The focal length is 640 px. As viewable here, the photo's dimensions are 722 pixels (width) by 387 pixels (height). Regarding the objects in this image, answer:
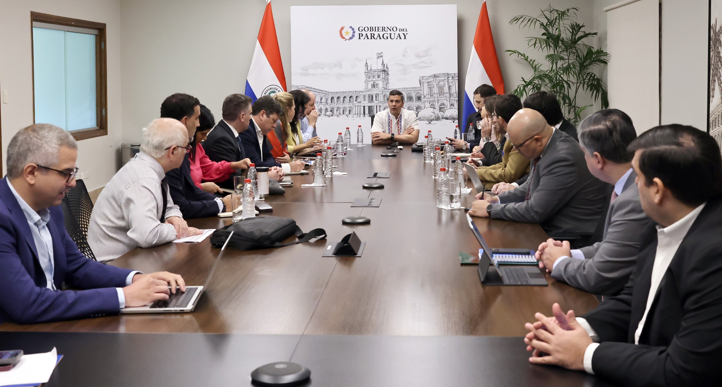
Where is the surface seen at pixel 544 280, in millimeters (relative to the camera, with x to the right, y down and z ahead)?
(631, 299, 2199)

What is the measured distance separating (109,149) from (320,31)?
324 centimetres

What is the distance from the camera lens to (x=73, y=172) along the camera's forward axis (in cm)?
204

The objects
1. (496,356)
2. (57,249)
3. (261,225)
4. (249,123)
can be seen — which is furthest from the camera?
(249,123)

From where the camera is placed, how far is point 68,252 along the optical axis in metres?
2.25

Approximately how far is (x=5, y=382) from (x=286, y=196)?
8.85 feet

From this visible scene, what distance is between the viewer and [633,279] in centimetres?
181

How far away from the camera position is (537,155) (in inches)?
136

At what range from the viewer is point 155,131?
304 cm

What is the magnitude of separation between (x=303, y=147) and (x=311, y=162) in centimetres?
86

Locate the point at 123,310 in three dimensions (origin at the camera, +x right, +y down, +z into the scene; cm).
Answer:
(-71, 35, 192)

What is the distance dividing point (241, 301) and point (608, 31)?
22.9ft

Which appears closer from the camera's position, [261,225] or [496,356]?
[496,356]

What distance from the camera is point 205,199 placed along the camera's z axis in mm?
3949

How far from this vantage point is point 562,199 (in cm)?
325

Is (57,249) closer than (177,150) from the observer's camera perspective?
Yes

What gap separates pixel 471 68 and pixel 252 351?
7249mm

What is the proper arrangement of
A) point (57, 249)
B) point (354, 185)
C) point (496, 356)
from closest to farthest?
1. point (496, 356)
2. point (57, 249)
3. point (354, 185)

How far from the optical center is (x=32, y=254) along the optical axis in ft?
6.52

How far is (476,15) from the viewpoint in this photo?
8.55 m

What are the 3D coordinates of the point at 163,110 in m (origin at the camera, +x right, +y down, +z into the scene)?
(-1.26, -0.53, 4.09)

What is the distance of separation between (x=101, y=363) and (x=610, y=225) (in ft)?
5.51

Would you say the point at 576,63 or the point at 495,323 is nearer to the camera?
the point at 495,323
